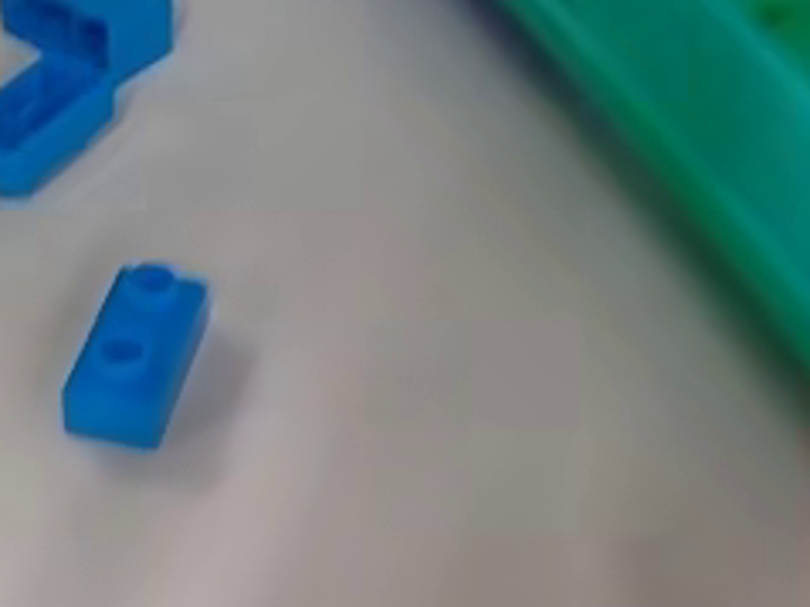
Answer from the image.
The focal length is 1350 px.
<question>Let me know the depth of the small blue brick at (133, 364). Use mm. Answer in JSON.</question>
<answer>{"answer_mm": 206}</answer>
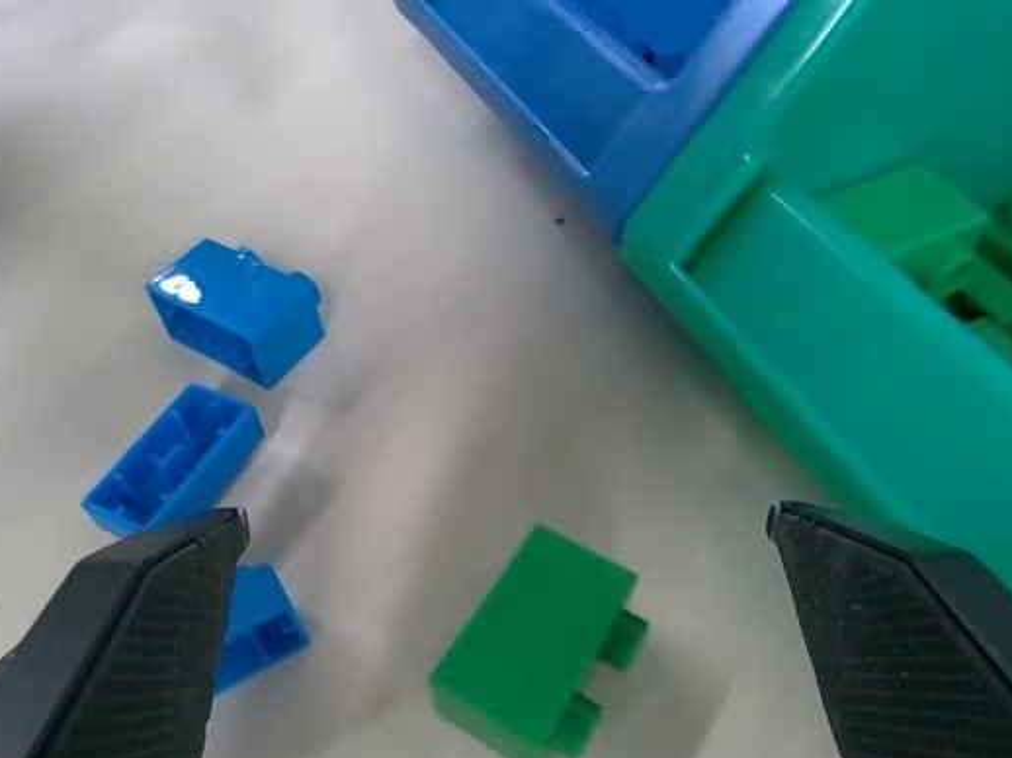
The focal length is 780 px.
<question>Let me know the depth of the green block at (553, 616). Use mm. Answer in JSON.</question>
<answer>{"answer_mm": 120}</answer>
